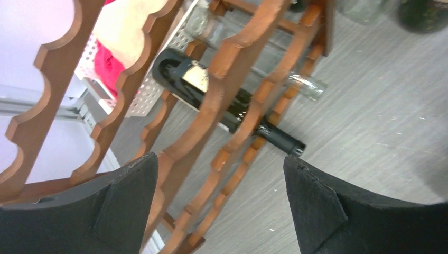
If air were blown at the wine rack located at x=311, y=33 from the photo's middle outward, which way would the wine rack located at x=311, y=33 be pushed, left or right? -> right
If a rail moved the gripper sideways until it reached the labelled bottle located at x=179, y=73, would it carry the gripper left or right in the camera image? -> left
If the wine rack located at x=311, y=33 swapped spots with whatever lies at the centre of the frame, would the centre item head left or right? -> right
